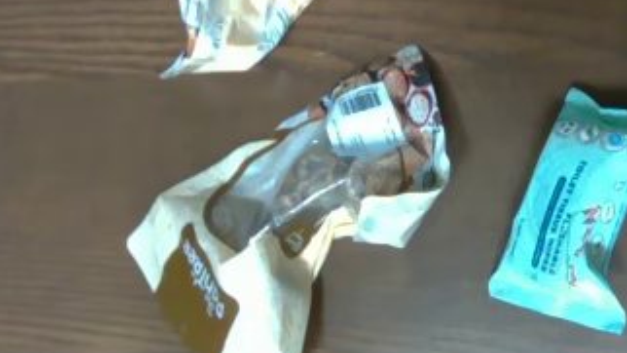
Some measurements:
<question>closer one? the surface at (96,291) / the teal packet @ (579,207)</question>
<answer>teal packet @ (579,207)</answer>
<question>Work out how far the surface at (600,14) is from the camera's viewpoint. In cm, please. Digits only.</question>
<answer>35.2</answer>
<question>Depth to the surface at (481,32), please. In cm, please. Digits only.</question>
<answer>37.6</answer>
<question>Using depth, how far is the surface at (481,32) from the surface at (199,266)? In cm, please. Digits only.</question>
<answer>21.6</answer>
